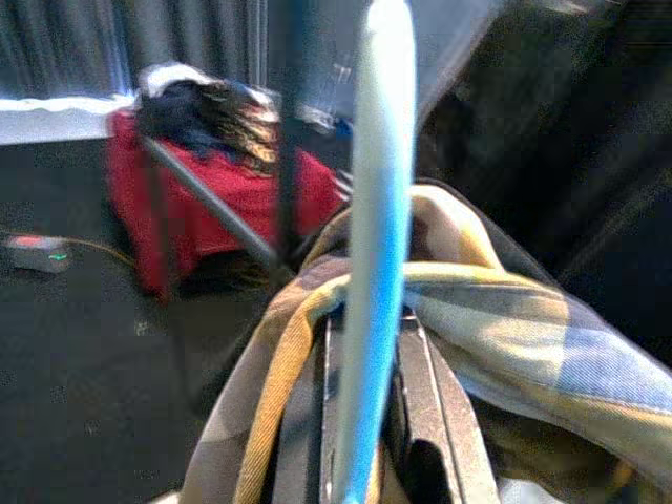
Prompt: Next, the distance between the surface at [311, 339] and the surface at [433, 368]. Report lengths in cm.
Response: ~2.5cm

Prompt: Is the surface at [433, 368] more than 20cm from where the picture was taken?
Response: no

Prompt: Say which is nearer to the lens: the surface at [542, 374] or the surface at [459, 474].
Response: the surface at [459, 474]

Prompt: Where along the depth axis is the surface at [438, 236], counting from the camera? Report lengths in cm.
Response: ~11.8cm

Prompt: How far away does the surface at [311, 339] sit from the point where this was shot? Report lengths in cm.
Response: ~8.8cm

Prompt: I'd like the distance from the camera to the surface at [437, 380]. Report lengths in cm.
Response: ~7.6cm

Prompt: Depth of the surface at [603, 395] from the viewer? Report lengths in cm.
Response: ~8.6cm

